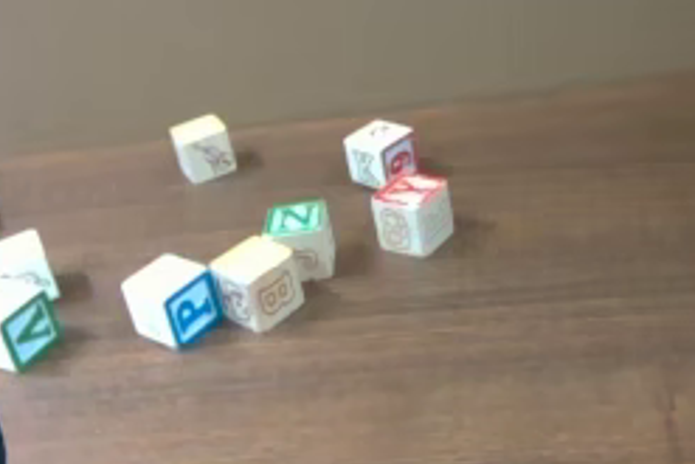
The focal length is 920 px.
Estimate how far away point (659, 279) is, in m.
0.424
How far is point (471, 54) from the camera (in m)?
0.629
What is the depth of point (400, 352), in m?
0.401
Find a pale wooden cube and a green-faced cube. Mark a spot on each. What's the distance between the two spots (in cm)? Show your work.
Pale wooden cube: pixel (167, 293), depth ≈ 41.8 cm
Green-faced cube: pixel (299, 226), depth ≈ 45.5 cm
Offset in the image plane ≈ 6.1 cm
Depth offset = 45.5 - 41.8 = 3.7 cm
Total distance = sqrt(offset in the image plane^2 + depth offset^2) = sqrt(6.1^2 + 3.7^2) = 7.1 cm
